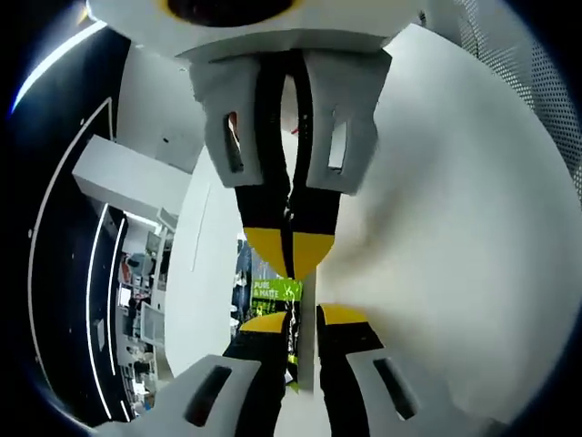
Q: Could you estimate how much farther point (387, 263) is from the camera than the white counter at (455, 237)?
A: About 26 millimeters.
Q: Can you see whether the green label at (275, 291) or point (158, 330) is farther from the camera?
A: That would be point (158, 330).
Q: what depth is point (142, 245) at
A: It's roughly 4216 millimeters from the lens.
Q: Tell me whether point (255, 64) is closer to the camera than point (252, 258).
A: Yes
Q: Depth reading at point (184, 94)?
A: 1972 millimeters from the camera.
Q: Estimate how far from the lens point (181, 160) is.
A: Estimated at 3153 millimeters.
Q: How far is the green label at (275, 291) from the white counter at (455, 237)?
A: Straight line: 132 millimeters.
